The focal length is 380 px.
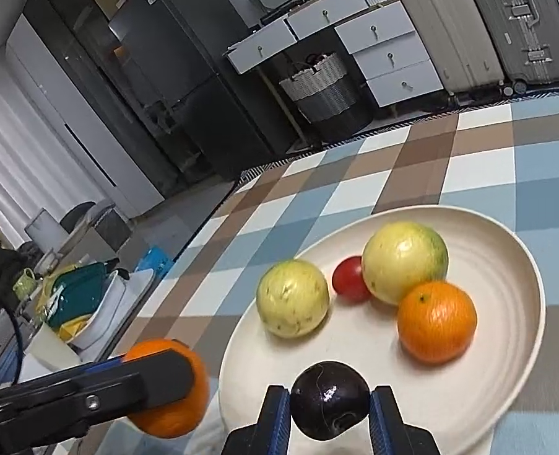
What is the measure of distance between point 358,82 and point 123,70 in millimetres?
1670

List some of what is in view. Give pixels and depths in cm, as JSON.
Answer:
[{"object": "small red tomato", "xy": [350, 279], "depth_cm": 23.7}, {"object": "small orange", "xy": [437, 320], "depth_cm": 16.2}, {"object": "dark plum", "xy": [329, 408], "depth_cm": 10.5}, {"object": "plate", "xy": [495, 260], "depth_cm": 19.7}]

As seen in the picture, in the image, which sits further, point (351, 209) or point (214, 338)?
point (351, 209)

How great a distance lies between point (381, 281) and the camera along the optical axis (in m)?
0.201

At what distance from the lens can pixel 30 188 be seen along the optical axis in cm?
299.9

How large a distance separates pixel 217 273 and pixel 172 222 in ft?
8.212

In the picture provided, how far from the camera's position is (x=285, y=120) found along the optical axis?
234.4 cm

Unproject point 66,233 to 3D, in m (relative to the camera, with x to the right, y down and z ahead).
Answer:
(-0.963, -0.020, 1.532)

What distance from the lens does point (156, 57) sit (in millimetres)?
2140

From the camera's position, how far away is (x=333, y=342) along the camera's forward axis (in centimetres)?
23.2

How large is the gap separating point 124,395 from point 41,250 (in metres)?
1.686

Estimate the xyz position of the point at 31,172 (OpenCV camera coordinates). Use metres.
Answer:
(-2.331, -0.635, 3.022)

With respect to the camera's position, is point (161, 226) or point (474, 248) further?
point (161, 226)

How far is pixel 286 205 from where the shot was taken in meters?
0.465

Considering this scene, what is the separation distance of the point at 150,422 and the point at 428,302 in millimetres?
136

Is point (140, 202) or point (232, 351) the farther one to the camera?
point (140, 202)

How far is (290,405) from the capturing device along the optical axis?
0.111m

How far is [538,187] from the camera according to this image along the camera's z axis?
24.1 centimetres
